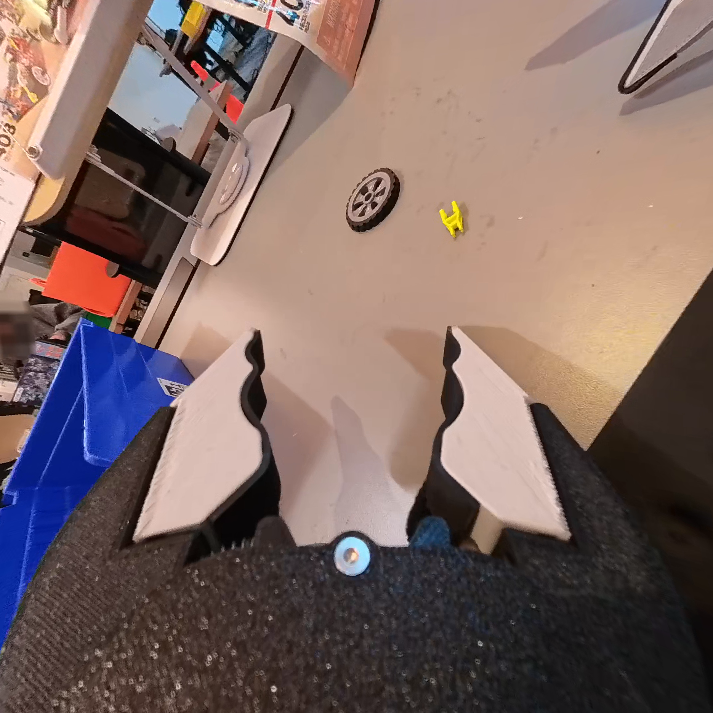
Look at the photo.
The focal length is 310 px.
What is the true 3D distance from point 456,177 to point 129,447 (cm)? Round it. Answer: 20
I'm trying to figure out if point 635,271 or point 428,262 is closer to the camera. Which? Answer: point 635,271
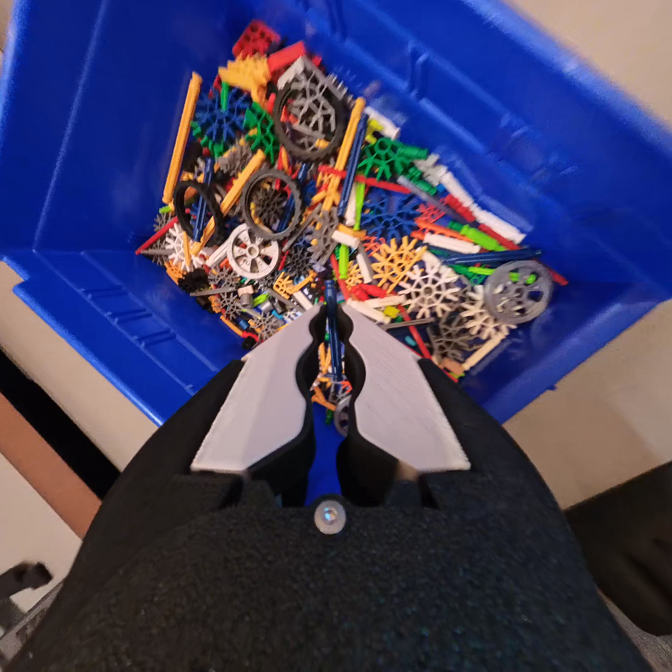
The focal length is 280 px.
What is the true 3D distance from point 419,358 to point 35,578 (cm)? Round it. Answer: 48
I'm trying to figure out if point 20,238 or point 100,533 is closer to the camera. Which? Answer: point 100,533
